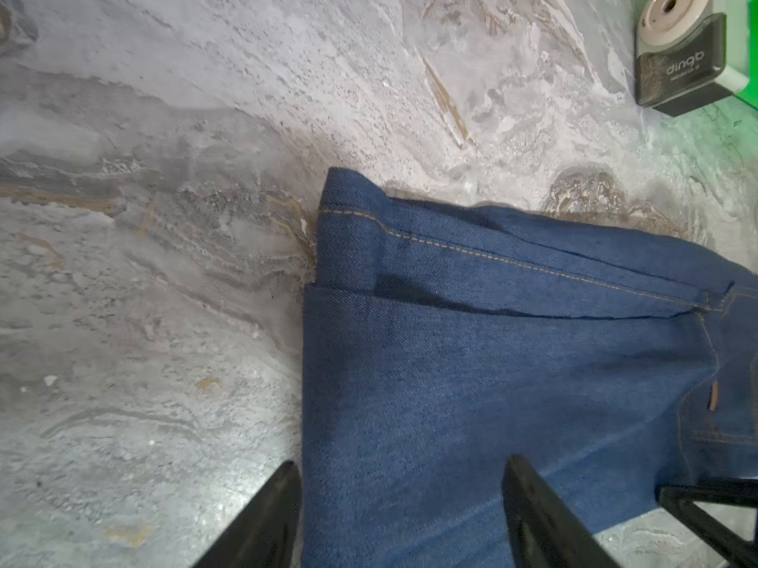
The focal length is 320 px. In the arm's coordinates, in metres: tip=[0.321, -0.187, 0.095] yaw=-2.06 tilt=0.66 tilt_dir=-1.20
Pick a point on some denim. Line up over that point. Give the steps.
Denim: at (503, 332)
Going straight down, the gripper lands at: (345, 408)
Offset right in the image: about 0.096 m
Offset up in the image: about 0.028 m
Image right, in the arm's axes = (cos(yaw), sin(yaw)) = (cos(-2.06), sin(-2.06)) = (-0.470, -0.883)
Image up, in the arm's axes = (-sin(yaw), cos(yaw)) = (0.883, -0.470)
Move = offset right * image right + offset up * image up = 0.096 * (-0.470, -0.883) + 0.028 * (0.883, -0.470) = (-0.020, -0.098) m
New position = tip + move = (0.321, -0.187) + (-0.020, -0.098) = (0.301, -0.285) m
Distance to move = sqrt((-0.020)^2 + (-0.098)^2) = 0.100 m
Already lined up (within 0.02 m)? 0.100 >= 0.02, so no
